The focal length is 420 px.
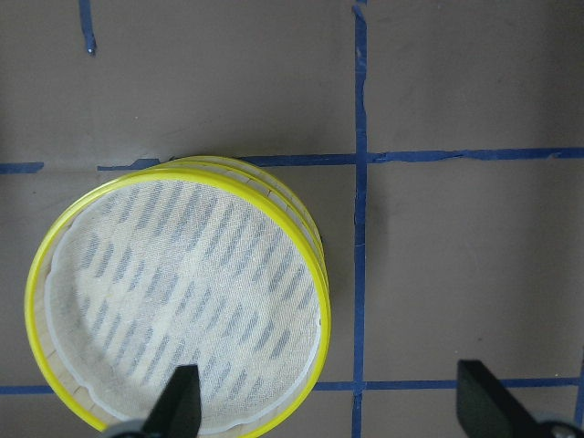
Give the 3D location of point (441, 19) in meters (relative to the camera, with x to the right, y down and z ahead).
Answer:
(0.123, -0.169, 0.361)

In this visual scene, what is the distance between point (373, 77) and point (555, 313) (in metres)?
0.297

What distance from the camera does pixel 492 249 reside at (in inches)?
16.08

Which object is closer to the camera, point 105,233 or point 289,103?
point 105,233

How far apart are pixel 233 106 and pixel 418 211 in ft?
0.649

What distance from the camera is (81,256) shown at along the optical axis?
12.57 inches

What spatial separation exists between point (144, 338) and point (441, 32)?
358 millimetres

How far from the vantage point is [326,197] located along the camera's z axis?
399 millimetres

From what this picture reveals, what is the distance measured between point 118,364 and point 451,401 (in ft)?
1.102

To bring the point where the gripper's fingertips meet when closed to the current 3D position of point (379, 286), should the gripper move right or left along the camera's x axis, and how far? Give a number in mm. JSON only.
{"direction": "right", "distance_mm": 70}

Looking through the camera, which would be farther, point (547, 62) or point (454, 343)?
point (454, 343)

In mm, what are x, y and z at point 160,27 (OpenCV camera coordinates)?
(-119, -164, 366)

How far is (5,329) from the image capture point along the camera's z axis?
43.6 cm

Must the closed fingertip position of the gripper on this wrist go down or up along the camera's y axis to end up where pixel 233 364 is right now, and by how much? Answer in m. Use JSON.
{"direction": "down", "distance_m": 0.060}

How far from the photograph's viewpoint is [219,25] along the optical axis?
0.365 m

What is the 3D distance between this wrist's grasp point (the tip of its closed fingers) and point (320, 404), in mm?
324

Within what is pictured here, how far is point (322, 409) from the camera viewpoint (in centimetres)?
45.2

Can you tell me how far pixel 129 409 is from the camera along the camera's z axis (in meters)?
0.336

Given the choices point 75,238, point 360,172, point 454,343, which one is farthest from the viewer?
point 454,343

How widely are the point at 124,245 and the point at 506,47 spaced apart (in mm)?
360

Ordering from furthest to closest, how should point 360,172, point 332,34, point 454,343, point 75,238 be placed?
1. point 454,343
2. point 360,172
3. point 332,34
4. point 75,238

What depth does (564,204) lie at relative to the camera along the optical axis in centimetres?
39.7

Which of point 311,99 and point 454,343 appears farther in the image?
point 454,343

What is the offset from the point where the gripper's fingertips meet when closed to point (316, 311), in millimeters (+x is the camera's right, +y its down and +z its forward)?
(3, 13, 162)

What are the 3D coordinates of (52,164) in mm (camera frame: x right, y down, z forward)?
(-230, -48, 394)

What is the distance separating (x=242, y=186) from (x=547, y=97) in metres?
0.290

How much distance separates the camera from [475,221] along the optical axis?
402 millimetres
